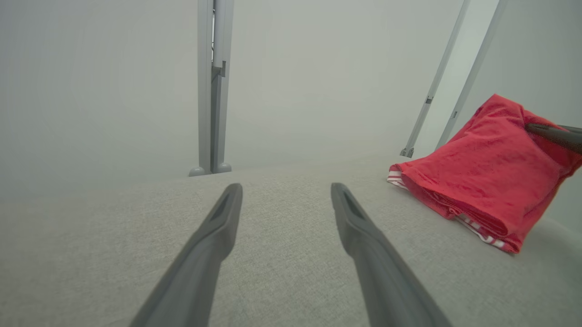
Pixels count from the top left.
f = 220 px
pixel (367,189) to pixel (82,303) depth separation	21.2 centimetres
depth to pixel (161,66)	44.0 centimetres
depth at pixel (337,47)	64.0 centimetres
